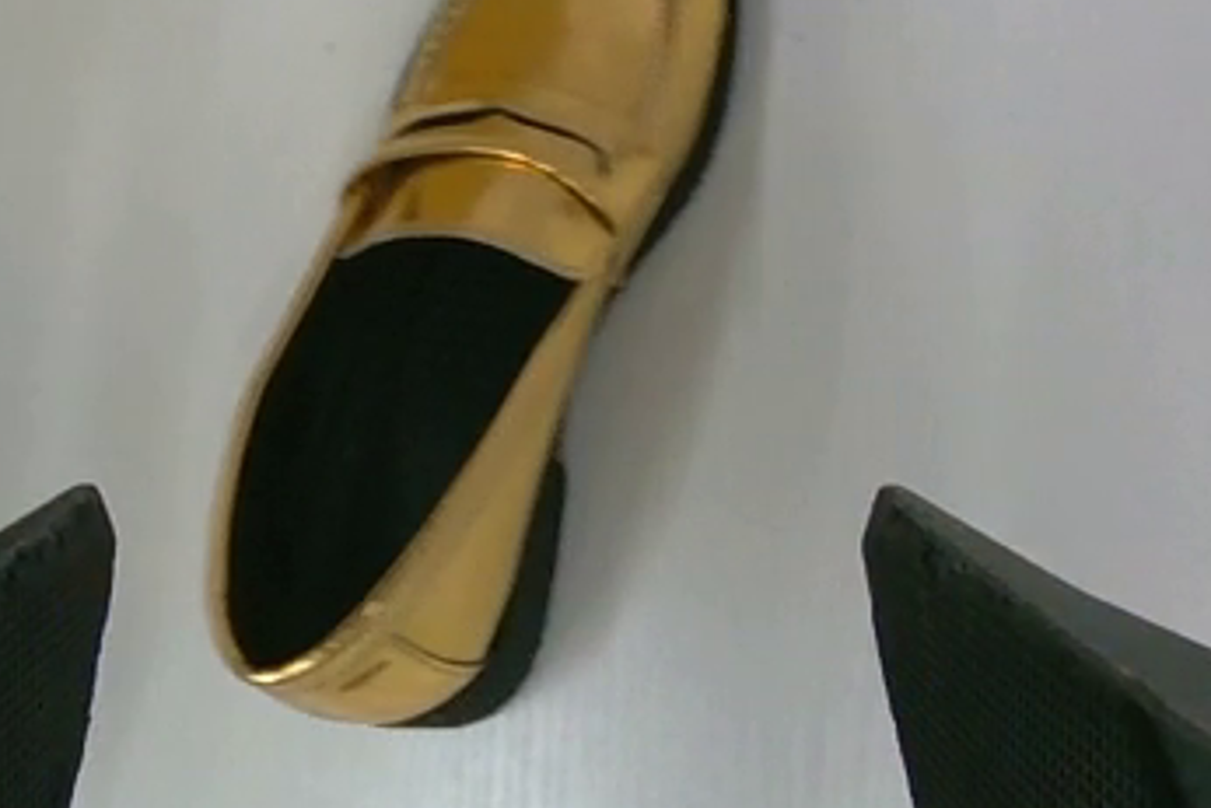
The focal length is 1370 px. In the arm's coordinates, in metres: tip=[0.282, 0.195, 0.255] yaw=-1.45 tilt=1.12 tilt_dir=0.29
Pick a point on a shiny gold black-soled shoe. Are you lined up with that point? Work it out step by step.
Shiny gold black-soled shoe: at (390, 498)
Going straight down, the gripper lands at: (785, 590)
Offset right in the picture ~ -0.081 m
Offset up in the picture ~ 0.020 m
Picture right, in the arm's axes = (cos(yaw), sin(yaw)) = (cos(-1.45), sin(-1.45)) = (0.121, -0.993)
Picture up, in the arm's axes = (-sin(yaw), cos(yaw)) = (0.993, 0.121)
Move = offset right * picture right + offset up * picture up = -0.081 * (0.121, -0.993) + 0.020 * (0.993, 0.121) = (0.010, 0.083) m
Target = tip + move = (0.282, 0.195) + (0.010, 0.083) = (0.292, 0.278) m
Distance to move = sqrt(0.010**2 + 0.083**2) = 0.084 m
Lined up (within 0.02 m)? 0.084 >= 0.02, so no
